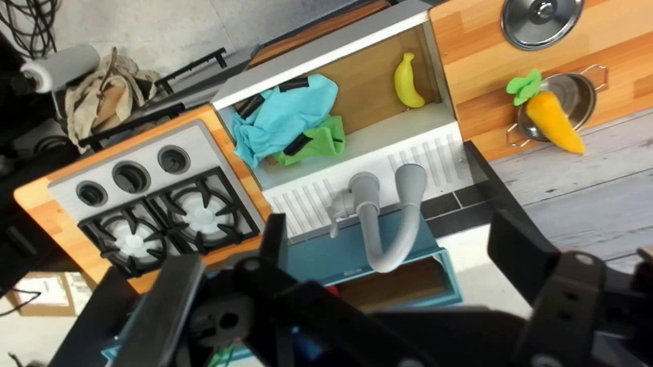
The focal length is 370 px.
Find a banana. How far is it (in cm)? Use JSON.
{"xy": [405, 84], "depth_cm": 58.3}
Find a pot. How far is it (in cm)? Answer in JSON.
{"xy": [569, 91], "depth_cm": 50.1}
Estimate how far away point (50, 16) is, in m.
1.024
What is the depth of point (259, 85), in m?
0.550
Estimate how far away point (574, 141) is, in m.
0.489
